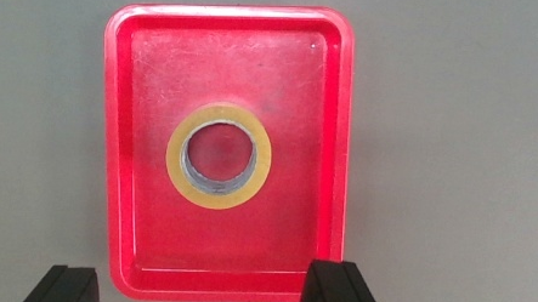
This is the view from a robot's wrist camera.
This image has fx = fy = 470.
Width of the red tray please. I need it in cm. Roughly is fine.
about 26 centimetres
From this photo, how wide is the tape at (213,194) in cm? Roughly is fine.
about 11 centimetres
